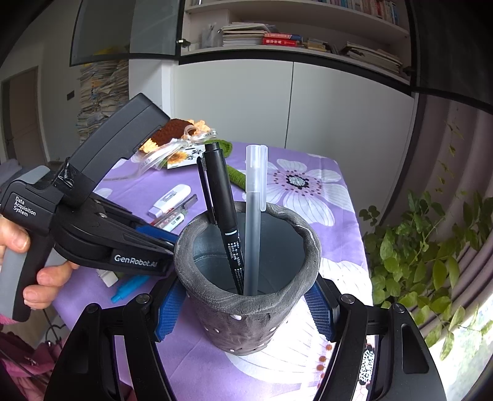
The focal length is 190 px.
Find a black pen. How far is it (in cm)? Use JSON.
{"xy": [218, 179], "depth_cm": 8.7}
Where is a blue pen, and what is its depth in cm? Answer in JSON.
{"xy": [136, 282], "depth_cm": 15.2}
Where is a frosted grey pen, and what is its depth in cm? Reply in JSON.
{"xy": [255, 185], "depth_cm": 10.1}
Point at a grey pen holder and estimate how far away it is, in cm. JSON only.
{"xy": [240, 324], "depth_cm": 7.0}
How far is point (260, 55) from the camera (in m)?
0.548
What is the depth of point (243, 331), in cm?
7.5
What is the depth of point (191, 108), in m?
0.734
